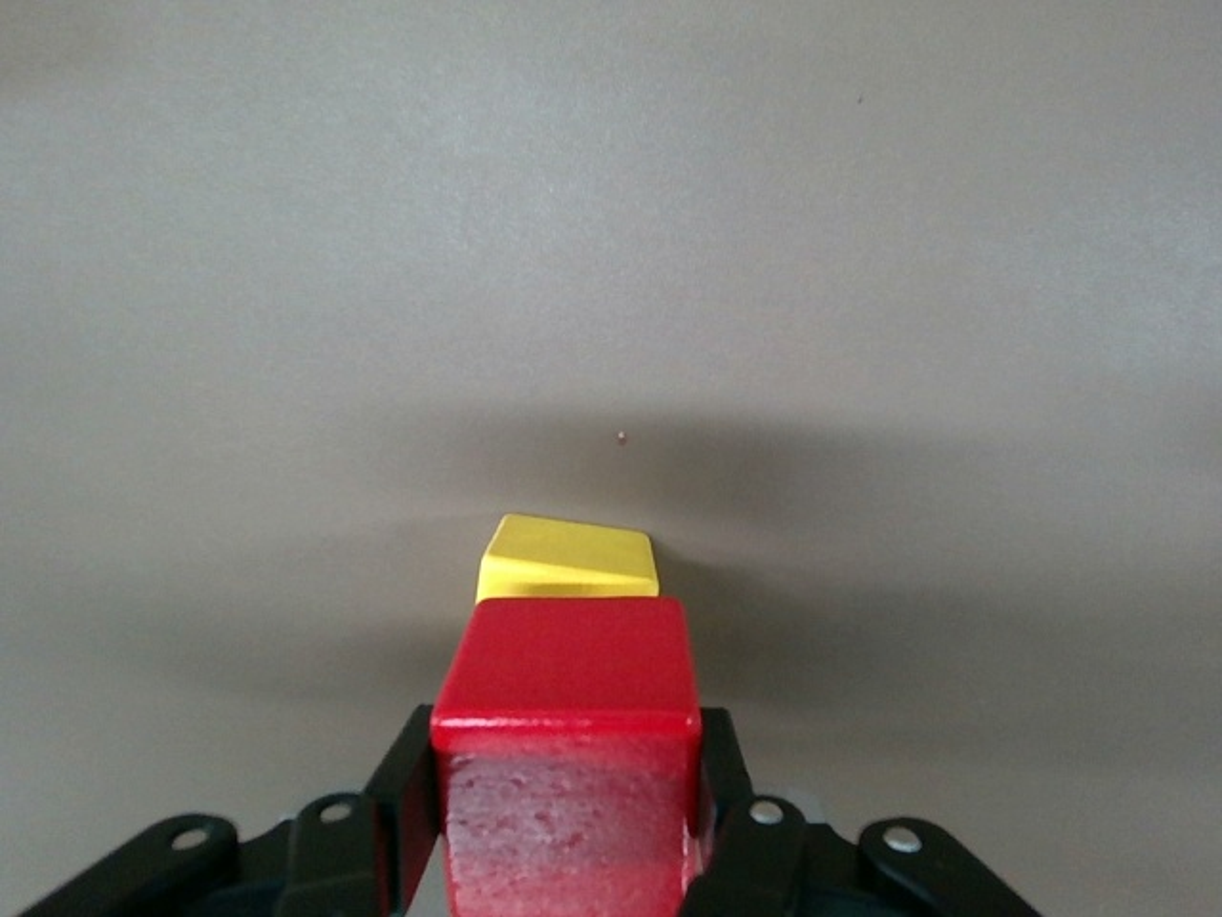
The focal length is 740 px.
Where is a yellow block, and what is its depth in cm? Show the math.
Position in the image: (537, 554)
Edges: (484, 558), (652, 552)
Size in the image = sqrt((652 - 484)**2 + (558 - 552)**2) = 168 px
Actual size ~ 5.4 cm
Depth = focal length * actual size / size in the image = 740 * 5.4 / 168 = 23.8 cm
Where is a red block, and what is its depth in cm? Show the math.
Position in the image: (566, 715)
Edges: (438, 757), (697, 757)
Size in the image = 697 - 438 = 259 px
Actual size ~ 4.9 cm
Depth = focal length * actual size / size in the image = 740 * 4.9 / 259 = 14.0 cm
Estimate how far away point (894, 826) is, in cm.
10.8
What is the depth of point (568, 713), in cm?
14.0
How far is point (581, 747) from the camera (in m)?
0.139
